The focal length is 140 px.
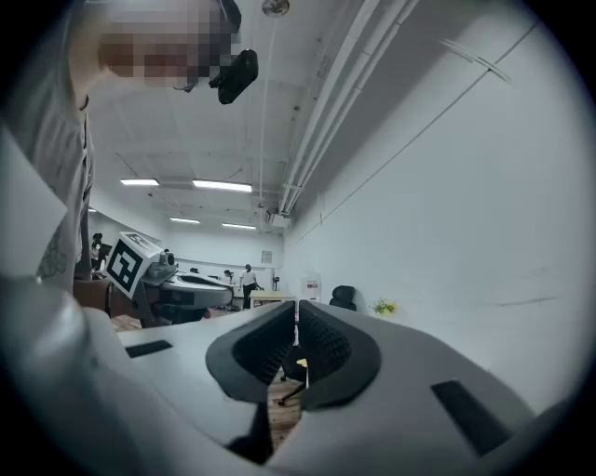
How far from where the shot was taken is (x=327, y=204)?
215.4cm

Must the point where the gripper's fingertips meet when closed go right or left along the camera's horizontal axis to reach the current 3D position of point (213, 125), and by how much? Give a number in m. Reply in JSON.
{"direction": "left", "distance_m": 1.588}

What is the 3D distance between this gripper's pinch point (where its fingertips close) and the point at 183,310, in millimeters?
176

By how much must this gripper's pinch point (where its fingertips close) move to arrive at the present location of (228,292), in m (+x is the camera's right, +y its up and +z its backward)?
(-0.098, -0.032, -0.082)

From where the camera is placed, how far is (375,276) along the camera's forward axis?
1.066 meters

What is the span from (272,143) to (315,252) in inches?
90.18

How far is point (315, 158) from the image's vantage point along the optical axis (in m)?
1.732

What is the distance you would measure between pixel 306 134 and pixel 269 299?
9.932 feet

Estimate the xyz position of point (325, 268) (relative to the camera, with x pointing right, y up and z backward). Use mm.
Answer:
(393, -498, -2065)

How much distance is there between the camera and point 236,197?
4165mm

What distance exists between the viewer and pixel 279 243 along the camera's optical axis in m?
6.155

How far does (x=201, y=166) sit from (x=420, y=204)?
4.185m

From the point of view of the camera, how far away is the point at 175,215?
4.952m

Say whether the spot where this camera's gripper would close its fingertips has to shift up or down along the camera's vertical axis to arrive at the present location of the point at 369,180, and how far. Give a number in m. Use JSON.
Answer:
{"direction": "up", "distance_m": 0.577}

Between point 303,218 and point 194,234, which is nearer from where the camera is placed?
point 303,218

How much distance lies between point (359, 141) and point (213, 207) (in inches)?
205.37

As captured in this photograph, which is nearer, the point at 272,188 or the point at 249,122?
the point at 249,122

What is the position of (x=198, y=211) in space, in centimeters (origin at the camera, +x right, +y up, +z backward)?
(-405.9, 95.8, -495.5)

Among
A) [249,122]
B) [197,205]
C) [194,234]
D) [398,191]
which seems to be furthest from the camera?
[194,234]

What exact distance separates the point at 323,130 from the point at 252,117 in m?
1.549

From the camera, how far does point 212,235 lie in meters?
5.676

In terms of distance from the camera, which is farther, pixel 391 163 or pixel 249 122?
pixel 249 122

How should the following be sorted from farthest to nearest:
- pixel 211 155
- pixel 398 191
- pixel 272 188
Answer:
pixel 272 188
pixel 211 155
pixel 398 191

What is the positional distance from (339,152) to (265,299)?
10.173 ft

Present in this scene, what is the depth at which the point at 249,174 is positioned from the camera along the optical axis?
3.278 meters

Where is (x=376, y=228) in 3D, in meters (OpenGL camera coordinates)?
(0.659, 0.059, -1.111)

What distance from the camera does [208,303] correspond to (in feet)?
0.540
